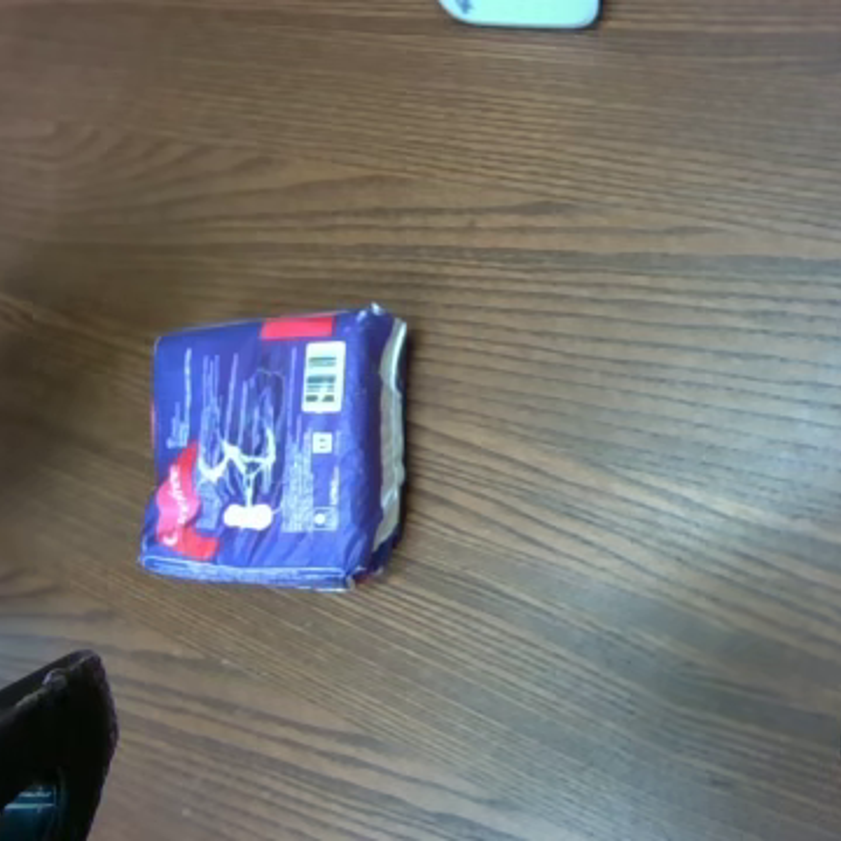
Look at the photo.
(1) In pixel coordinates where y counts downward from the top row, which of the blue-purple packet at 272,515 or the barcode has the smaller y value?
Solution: The barcode.
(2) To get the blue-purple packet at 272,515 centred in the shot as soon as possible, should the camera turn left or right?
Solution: Left.
